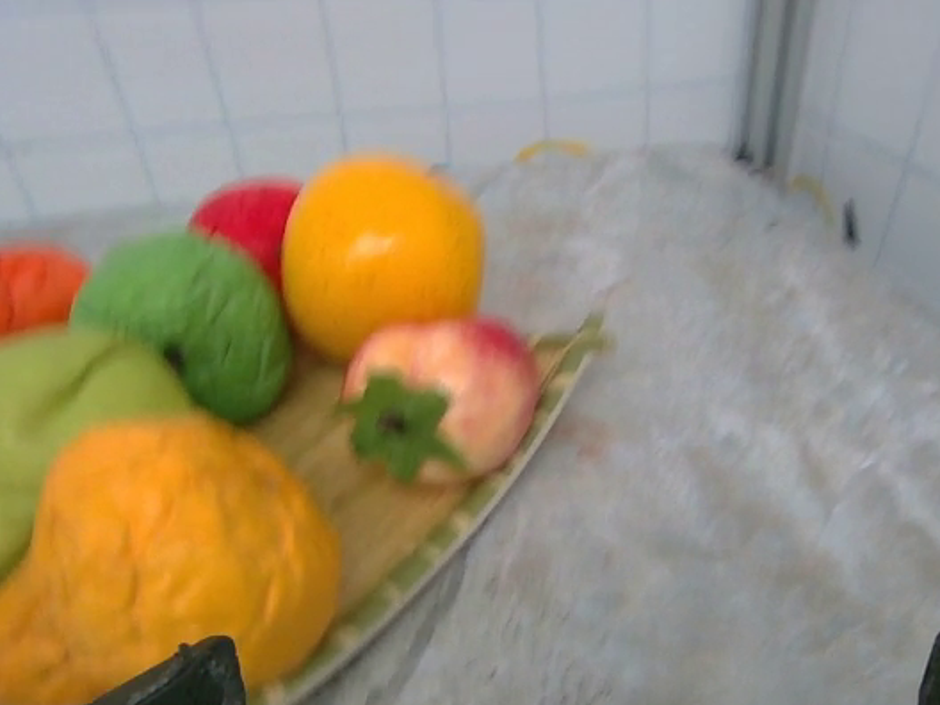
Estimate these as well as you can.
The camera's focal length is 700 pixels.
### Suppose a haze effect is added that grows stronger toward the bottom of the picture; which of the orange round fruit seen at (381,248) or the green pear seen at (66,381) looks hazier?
The green pear

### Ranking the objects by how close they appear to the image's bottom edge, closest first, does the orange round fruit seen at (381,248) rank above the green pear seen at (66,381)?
No

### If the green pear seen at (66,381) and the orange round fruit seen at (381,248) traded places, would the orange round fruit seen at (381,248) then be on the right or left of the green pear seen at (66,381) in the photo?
Left

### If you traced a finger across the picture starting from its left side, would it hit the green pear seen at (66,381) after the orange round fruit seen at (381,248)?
No

